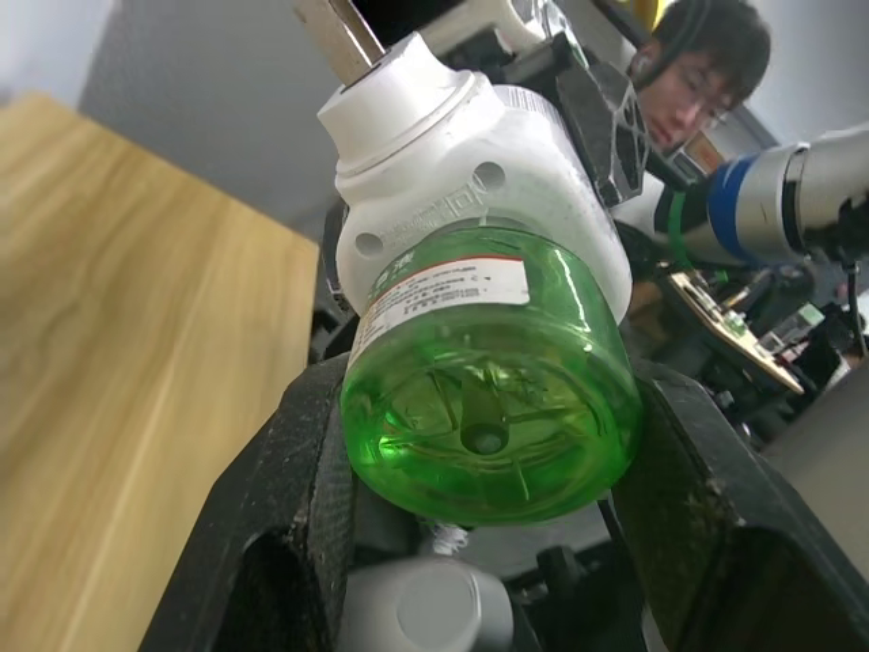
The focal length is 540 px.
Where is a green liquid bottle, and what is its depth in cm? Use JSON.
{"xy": [490, 400], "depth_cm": 7.2}
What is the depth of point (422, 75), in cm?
9.1
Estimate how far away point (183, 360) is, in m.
0.350
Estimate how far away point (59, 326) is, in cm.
30.7
